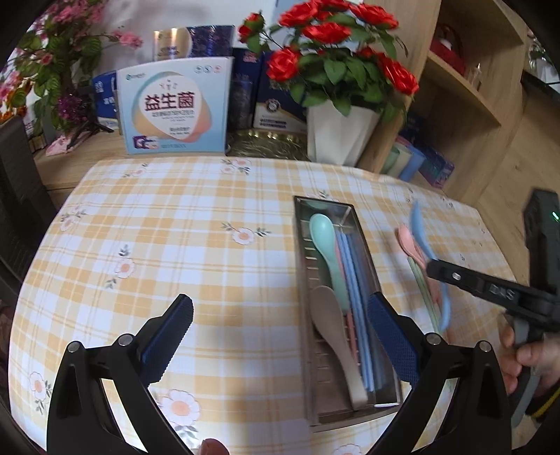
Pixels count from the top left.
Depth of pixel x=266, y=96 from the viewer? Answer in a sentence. In this image, the depth of pixel x=266, y=96 is roughly 55.0 cm.
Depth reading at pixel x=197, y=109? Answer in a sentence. Looking through the camera, pixel x=197, y=109 is about 39.8 cm away.
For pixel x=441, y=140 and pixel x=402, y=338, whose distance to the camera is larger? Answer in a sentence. From the camera's viewpoint, the farther of pixel x=441, y=140 and pixel x=402, y=338 is pixel x=441, y=140.
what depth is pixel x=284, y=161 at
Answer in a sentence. In camera coordinates, pixel x=284, y=161 has a depth of 45.0 cm.
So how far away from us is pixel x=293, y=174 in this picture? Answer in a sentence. The distance from the camera to pixel x=293, y=174 comes out to 41.9 cm.
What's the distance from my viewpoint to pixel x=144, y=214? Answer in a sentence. The estimated depth of pixel x=144, y=214 from the camera is 28.3 cm.
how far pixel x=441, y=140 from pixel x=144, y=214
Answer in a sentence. The distance from pixel x=441, y=140 to pixel x=144, y=214 is 96.8 cm.
